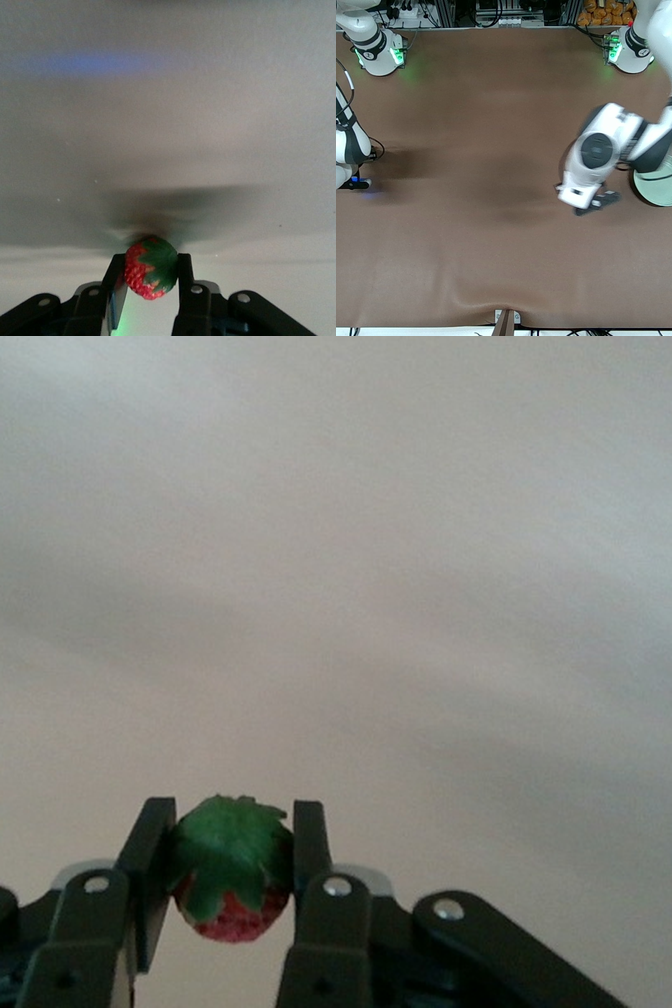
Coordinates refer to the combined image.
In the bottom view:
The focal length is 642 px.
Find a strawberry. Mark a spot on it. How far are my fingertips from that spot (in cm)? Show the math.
Where the fingertips would meet: pixel (232, 860), depth ~ 16.4 cm
Strawberry: pixel (228, 865), depth ~ 13.1 cm
Ahead = object depth - fingertip depth = 13.1 - 16.4 = -3.3 cm
Right of the fingertips ~ 0.1 cm
Down from the fingertips ~ -1.2 cm
Straight-line distance = sqrt(ahead**2 + right**2 + down**2) = sqrt((-3.3)**2 + 0.1**2 + (-1.2)**2) = 3.5 cm
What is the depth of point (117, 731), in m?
0.343
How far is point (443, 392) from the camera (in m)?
0.288
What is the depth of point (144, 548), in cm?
32.0
